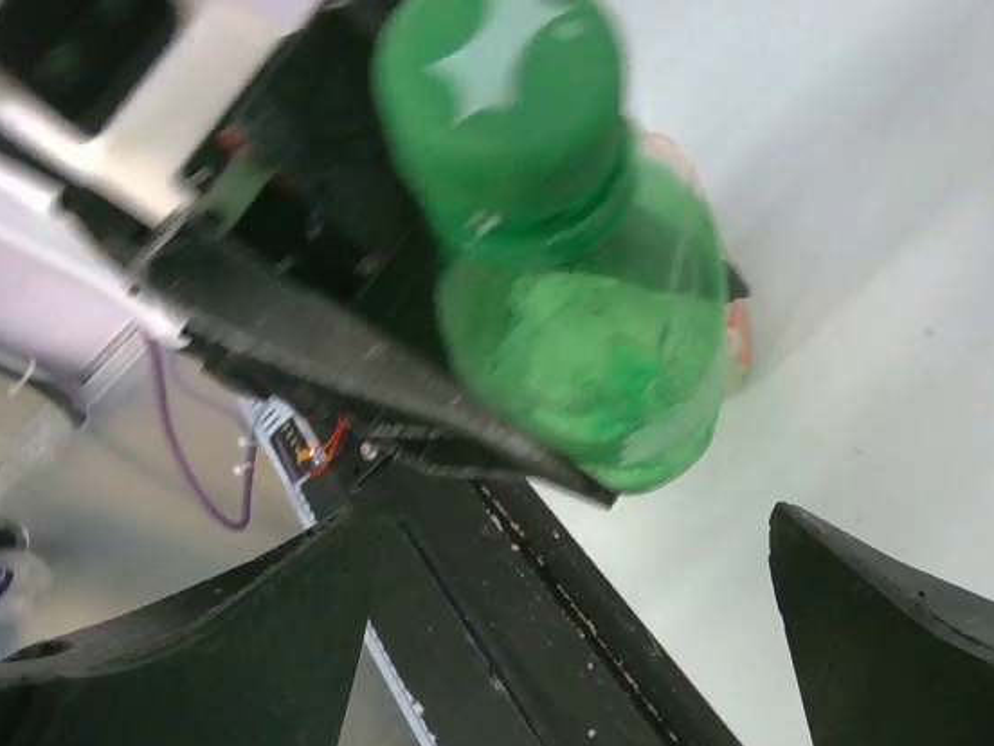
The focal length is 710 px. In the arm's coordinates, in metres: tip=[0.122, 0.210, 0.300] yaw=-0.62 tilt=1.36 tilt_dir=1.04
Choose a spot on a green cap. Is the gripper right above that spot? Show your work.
Green cap: at (499, 90)
Going straight down, the gripper lands at: (789, 677)
Offset right in the image ≈ 0.028 m (measured parallel to the ground, though from here the point appears left of the landing spot)
Offset up in the image ≈ 0.021 m
Image right, in the arm's axes = (cos(yaw), sin(yaw)) = (cos(-0.62), sin(-0.62)) = (0.814, -0.581)
Image up, in the arm's axes = (-sin(yaw), cos(yaw)) = (0.581, 0.814)
Move = offset right * image right + offset up * image up = 0.028 * (0.814, -0.581) + 0.021 * (0.581, 0.814) = (0.035, 0.001) m
Goal = tip + move = (0.122, 0.210) + (0.035, 0.001) = (0.157, 0.211) m
Length of the move = sqrt(0.035^2 + 0.001^2) = 0.035 m
Lined up (within 0.02 m)? 0.035 >= 0.02, so no
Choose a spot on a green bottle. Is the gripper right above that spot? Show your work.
Green bottle: at (582, 287)
Going straight down, the gripper lands at: (789, 677)
Offset right in the image ≈ 0.022 m (measured parallel to the ground, though from here the point appears left of the landing spot)
Offset up in the image ≈ 0.022 m
Image right, in the arm's axes = (cos(yaw), sin(yaw)) = (cos(-0.62), sin(-0.62)) = (0.814, -0.581)
Image up, in the arm's axes = (-sin(yaw), cos(yaw)) = (0.581, 0.814)
Move = offset right * image right + offset up * image up = 0.022 * (0.814, -0.581) + 0.022 * (0.581, 0.814) = (0.031, 0.005) m
Goal = tip + move = (0.122, 0.210) + (0.031, 0.005) = (0.153, 0.215) m
Length of the move = sqrt(0.031^2 + 0.005^2) = 0.031 m
Lined up (within 0.02 m)? 0.031 >= 0.02, so no
